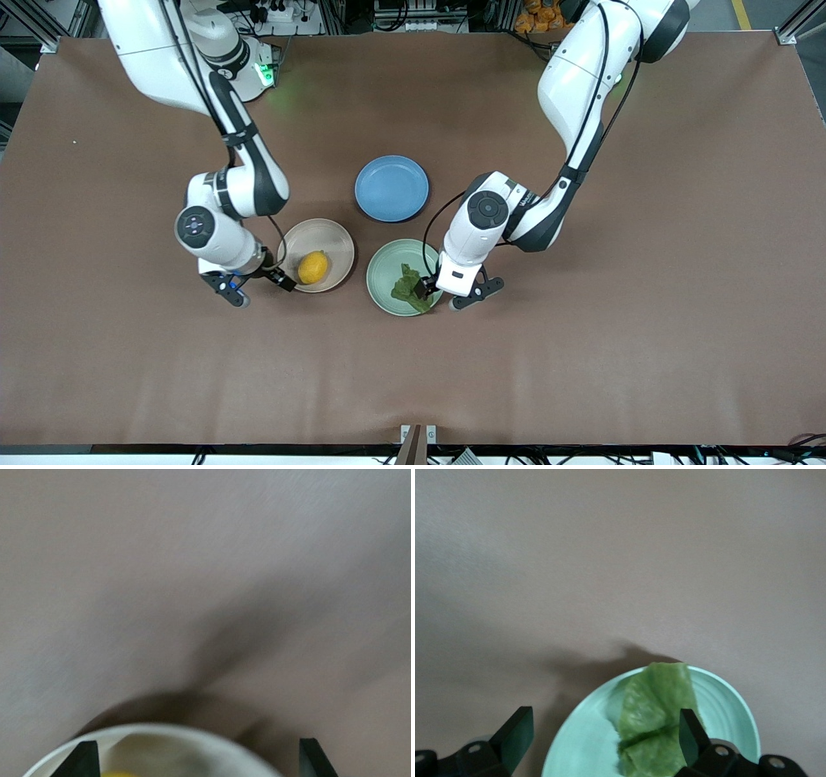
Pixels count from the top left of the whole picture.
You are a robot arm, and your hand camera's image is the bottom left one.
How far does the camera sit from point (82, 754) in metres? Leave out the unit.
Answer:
0.137
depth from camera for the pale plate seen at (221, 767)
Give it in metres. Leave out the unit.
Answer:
0.198
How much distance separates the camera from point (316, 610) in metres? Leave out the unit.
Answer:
0.186
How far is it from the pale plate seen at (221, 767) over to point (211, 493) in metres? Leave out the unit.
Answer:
0.154
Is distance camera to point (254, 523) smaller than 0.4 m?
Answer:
yes
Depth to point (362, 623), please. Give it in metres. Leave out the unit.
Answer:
0.184
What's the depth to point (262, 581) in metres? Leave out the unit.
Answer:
0.187
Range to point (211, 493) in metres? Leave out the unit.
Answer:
0.181
